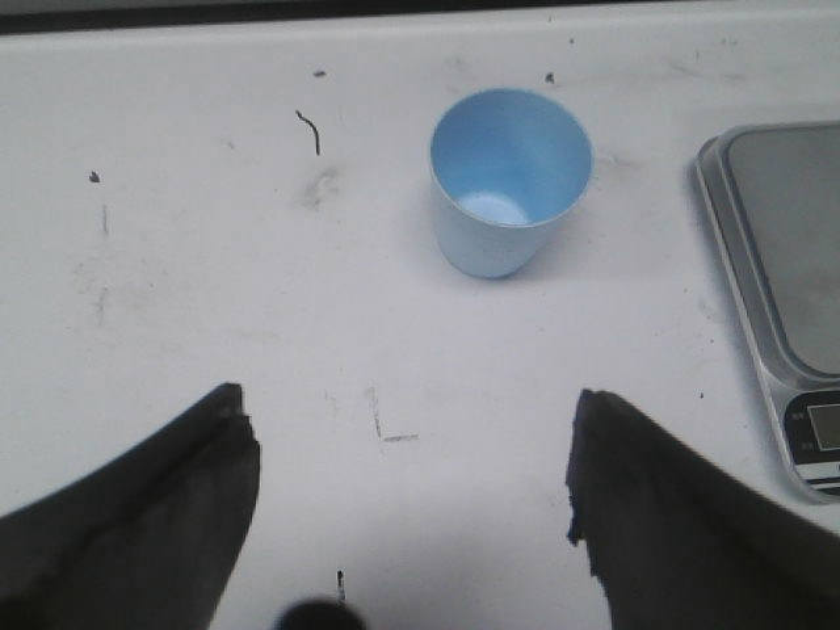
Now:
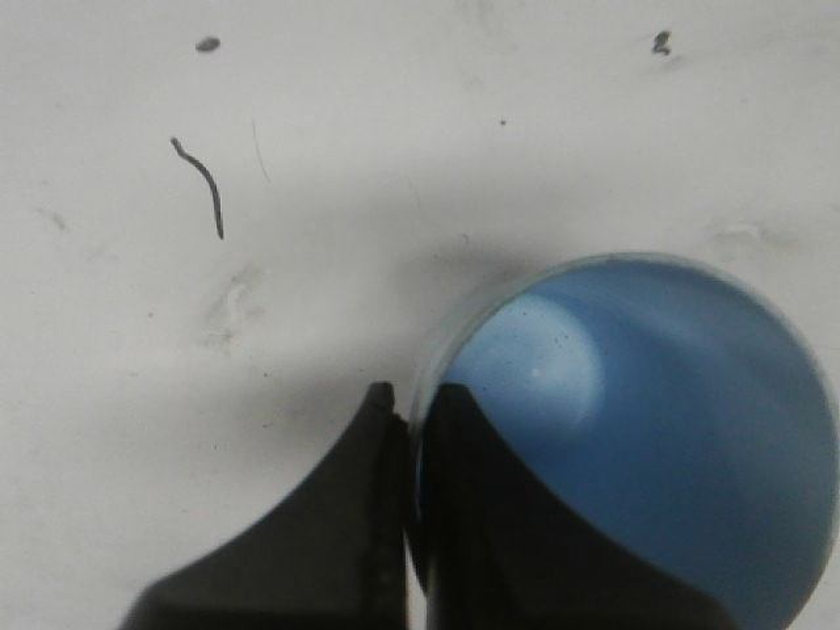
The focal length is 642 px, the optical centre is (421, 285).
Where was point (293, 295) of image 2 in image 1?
[355, 183]
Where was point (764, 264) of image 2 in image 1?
[617, 175]
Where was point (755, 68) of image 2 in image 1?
[599, 88]
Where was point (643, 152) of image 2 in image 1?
hidden
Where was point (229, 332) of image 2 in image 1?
[318, 200]
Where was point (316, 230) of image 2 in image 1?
[370, 153]
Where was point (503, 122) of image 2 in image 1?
hidden
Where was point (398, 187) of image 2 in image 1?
[414, 134]
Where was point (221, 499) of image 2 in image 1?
[308, 286]
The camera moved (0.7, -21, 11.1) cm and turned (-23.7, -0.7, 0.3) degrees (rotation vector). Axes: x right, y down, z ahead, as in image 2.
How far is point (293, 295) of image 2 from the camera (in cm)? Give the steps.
Same point in image 1: (355, 183)
Lens distortion: small
With the camera's turn undone = (355, 183) rotated by (23.7, 0.7, -0.3) degrees = (351, -127)
Parallax in y = -127 − 295 = -422 px
Pixels from centre = -127 − 285 = -412 px
Depth = (focal length × move down − pixels from centre × move ahead) ÷ parallax = (642 × (-21) − (-412) × 11.1) ÷ (-422) = (-13482 − (-4573.2)) ÷ (-422) = -8908.8 ÷ (-422) = 21.1 cm
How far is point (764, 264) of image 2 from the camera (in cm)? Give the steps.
Same point in image 1: (617, 175)
Lens distortion: small
With the camera's turn undone = (617, 175) rotated by (23.7, 0.7, -0.3) degrees = (661, -141)
Parallax in y = -141 − 264 = -405 px
Pixels from centre = -141 − 285 = -426 px
Depth = (focal length × move down − pixels from centre × move ahead) ÷ parallax = (642 × (-21) − (-426) × 11.1) ÷ (-405) = (-13482 − (-4728.6)) ÷ (-405) = -8753.4 ÷ (-405) = 21.6 cm
